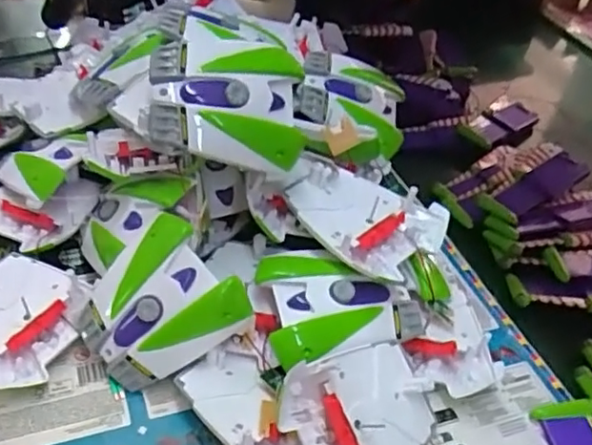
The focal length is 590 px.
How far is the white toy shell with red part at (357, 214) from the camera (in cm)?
45.2
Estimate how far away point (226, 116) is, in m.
0.400
